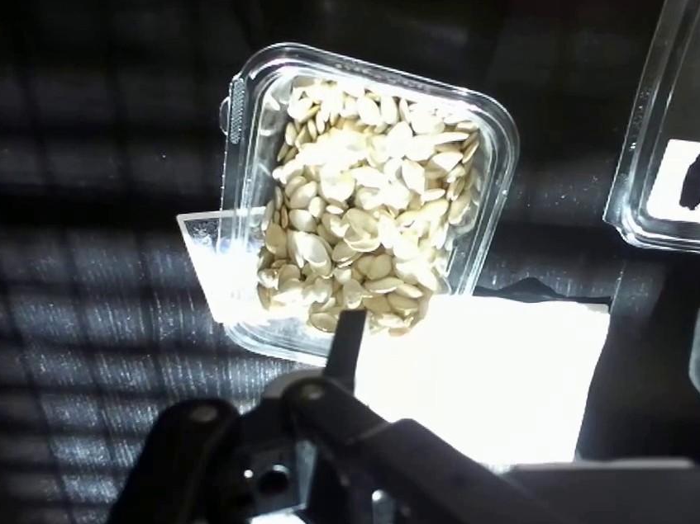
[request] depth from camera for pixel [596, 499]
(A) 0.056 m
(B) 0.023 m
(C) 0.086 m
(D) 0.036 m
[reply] (C)
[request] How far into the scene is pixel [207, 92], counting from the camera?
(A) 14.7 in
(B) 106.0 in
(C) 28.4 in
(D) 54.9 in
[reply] (A)
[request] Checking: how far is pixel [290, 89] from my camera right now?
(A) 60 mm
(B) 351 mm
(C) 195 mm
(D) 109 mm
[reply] (B)
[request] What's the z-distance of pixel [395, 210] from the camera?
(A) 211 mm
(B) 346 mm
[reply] (B)
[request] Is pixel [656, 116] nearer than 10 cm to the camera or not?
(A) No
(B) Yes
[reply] (A)
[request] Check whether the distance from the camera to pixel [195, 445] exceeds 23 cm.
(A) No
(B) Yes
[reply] (A)
